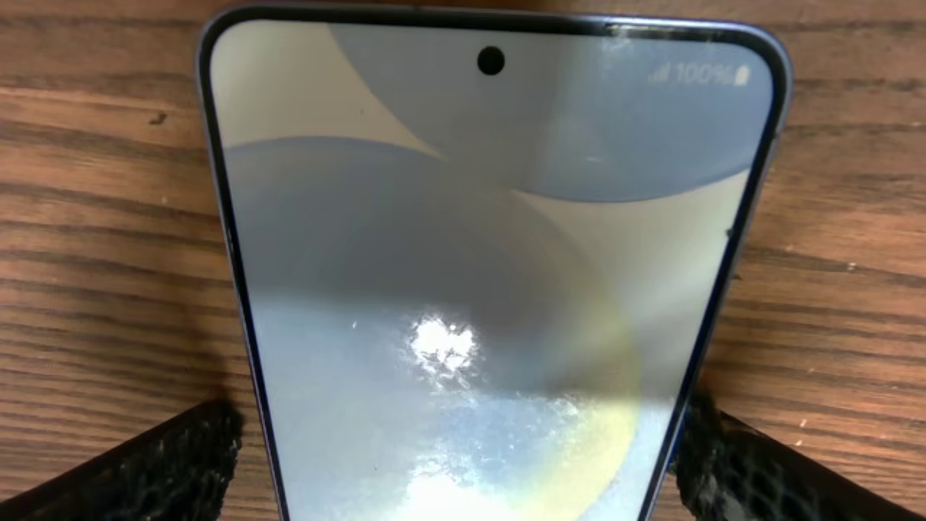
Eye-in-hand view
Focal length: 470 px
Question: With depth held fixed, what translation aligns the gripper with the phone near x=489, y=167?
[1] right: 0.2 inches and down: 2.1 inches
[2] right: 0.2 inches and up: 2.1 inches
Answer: 2

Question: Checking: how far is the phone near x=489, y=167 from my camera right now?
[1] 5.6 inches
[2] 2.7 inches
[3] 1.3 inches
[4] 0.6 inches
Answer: 2

